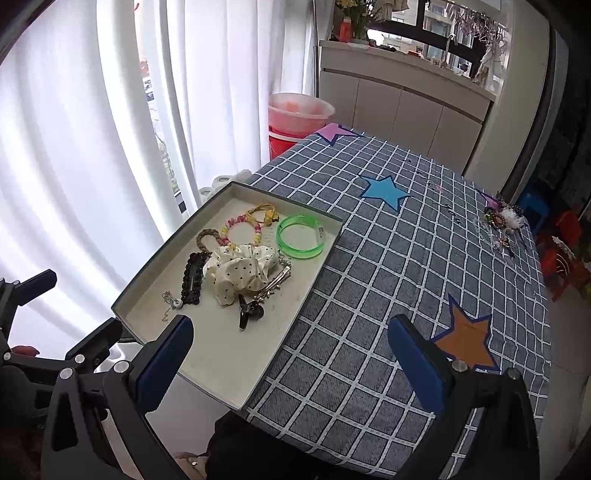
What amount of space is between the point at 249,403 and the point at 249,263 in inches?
6.24

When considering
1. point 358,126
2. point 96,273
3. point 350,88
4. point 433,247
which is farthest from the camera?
point 358,126

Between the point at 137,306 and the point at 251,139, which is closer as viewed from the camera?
the point at 137,306

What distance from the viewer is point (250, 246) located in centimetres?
31.0

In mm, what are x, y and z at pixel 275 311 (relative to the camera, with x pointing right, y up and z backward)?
(-24, -88, -277)

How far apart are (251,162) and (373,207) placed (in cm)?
85.0

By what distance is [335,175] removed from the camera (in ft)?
1.592

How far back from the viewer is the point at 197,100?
2.200 ft

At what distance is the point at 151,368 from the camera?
6.2 centimetres

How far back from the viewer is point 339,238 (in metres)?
0.355

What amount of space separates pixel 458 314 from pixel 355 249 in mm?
202

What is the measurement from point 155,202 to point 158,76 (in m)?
0.414

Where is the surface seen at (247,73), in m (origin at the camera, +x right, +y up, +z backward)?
(-0.194, 0.698, -0.766)

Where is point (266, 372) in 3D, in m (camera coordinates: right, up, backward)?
(-0.030, -0.138, -0.212)

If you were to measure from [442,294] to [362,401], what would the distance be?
20.7 cm

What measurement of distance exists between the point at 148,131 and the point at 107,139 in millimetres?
137

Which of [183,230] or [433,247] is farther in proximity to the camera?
[433,247]

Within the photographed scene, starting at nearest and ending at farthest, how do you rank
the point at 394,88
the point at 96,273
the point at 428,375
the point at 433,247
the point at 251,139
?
the point at 428,375
the point at 433,247
the point at 96,273
the point at 251,139
the point at 394,88

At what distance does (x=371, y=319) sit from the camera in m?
0.278

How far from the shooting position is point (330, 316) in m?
0.278

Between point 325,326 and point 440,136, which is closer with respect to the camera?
point 325,326

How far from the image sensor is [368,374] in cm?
22.9

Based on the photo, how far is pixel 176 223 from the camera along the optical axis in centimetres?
77.9
